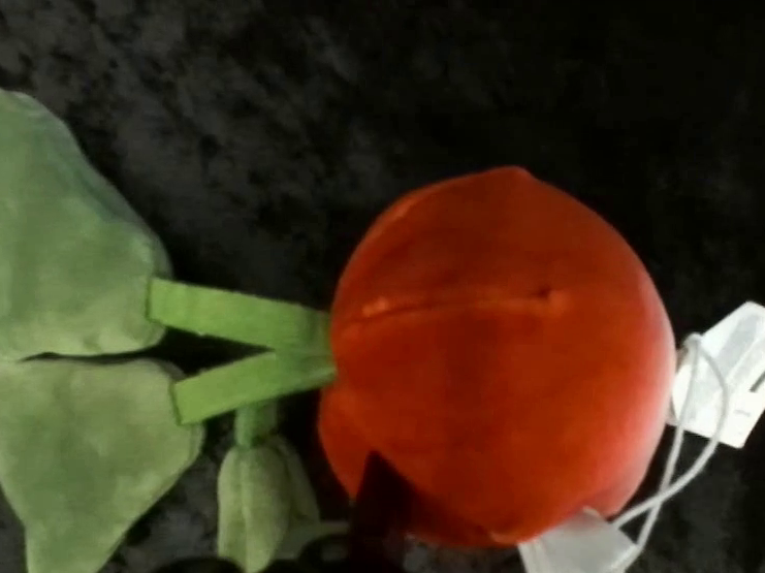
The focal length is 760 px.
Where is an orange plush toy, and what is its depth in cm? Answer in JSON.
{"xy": [503, 344], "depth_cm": 13.6}
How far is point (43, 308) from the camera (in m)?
0.177
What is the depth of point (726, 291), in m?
0.195
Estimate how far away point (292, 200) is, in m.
0.197
